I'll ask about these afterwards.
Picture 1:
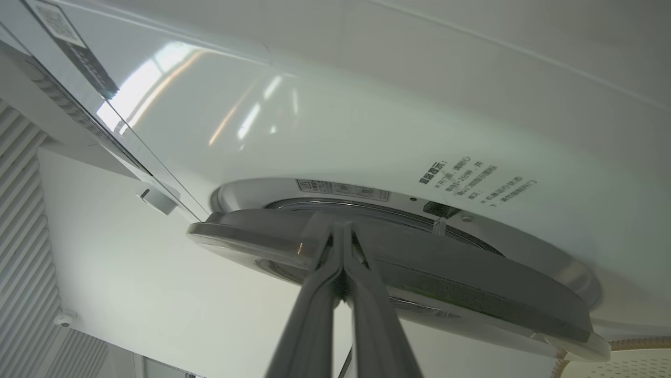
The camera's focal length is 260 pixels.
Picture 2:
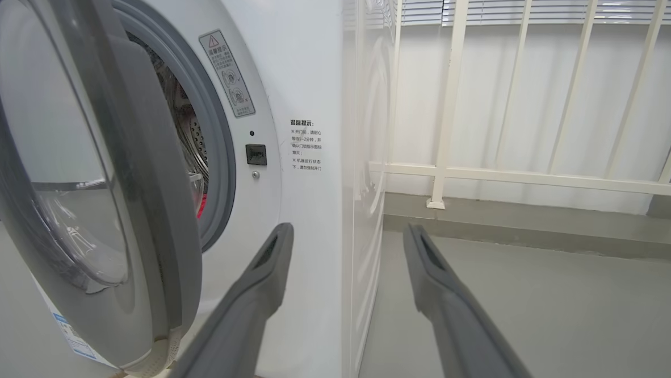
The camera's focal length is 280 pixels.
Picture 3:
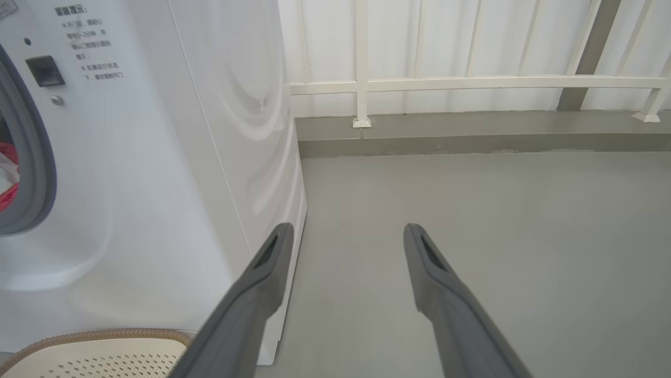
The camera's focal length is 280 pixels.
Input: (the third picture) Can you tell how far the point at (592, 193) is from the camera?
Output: That's 72.7 cm.
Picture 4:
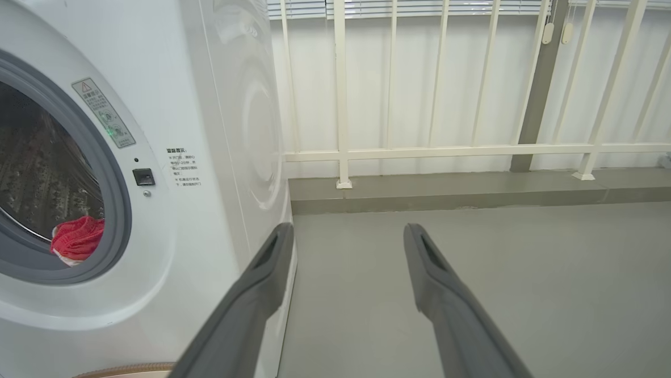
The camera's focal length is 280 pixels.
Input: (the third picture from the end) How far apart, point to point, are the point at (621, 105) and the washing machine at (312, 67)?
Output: Close to 115.6 cm.
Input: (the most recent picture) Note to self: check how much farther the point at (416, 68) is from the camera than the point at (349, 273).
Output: Around 27.0 cm, I think.
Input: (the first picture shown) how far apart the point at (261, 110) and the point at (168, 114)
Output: That's roughly 6.1 cm.
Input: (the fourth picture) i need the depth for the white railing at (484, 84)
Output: About 108.0 cm.
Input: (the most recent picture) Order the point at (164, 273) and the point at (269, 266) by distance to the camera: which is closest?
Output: The point at (269, 266) is closest.
